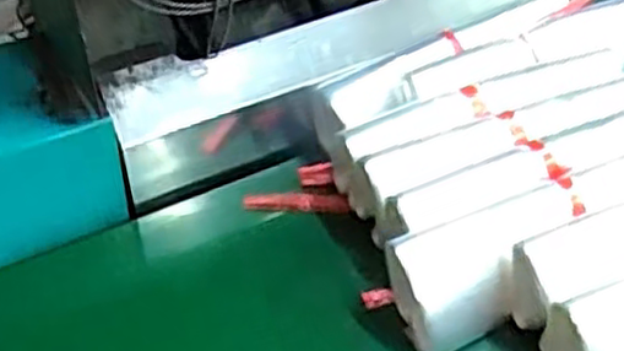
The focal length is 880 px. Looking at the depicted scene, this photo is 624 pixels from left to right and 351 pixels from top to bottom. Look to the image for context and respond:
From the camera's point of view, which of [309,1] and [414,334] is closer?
[414,334]

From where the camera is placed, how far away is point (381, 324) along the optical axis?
0.520 m

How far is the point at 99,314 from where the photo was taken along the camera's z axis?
0.584 metres

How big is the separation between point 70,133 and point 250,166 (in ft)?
0.468

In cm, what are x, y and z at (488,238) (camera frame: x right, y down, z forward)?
(9.7, 3.5, 49.0)

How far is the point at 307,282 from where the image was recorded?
0.582 meters

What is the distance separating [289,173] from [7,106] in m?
0.194

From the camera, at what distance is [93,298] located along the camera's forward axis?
23.07 inches

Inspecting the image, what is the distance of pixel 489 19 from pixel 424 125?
131mm

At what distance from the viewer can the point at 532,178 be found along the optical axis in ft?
1.693

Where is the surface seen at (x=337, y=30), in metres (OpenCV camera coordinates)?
(0.017, -0.101, 0.612)

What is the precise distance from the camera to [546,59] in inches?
23.78

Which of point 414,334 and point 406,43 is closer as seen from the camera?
point 414,334

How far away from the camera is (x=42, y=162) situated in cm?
53.2

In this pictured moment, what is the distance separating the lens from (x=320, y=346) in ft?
1.788

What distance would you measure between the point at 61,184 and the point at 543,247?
29.2 cm

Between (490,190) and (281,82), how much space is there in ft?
0.556

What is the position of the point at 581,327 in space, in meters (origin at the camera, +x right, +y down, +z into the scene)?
(0.132, 0.075, 0.440)

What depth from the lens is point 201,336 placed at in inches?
22.65

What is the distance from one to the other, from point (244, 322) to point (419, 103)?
0.183 meters
